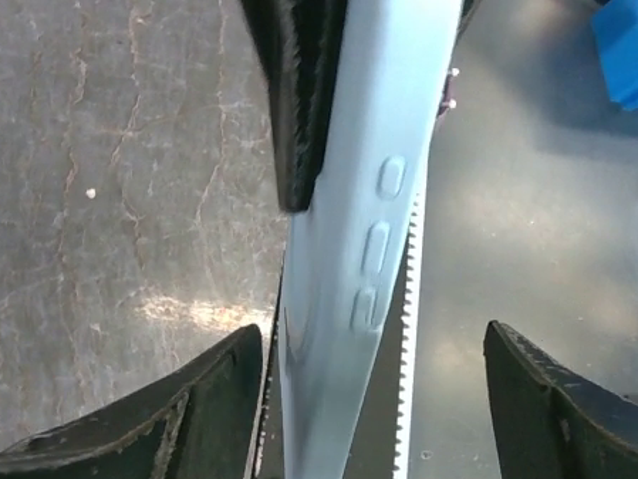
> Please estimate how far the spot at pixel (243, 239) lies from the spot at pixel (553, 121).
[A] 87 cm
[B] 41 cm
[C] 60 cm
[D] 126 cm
B
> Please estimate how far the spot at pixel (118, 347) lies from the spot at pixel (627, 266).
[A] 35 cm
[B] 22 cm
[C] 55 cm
C
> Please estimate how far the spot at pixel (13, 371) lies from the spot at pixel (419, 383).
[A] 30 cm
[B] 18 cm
A
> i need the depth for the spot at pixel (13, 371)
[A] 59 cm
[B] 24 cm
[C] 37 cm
C
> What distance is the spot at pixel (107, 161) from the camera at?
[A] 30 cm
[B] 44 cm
B
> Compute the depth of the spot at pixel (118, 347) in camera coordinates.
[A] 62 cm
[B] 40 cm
B
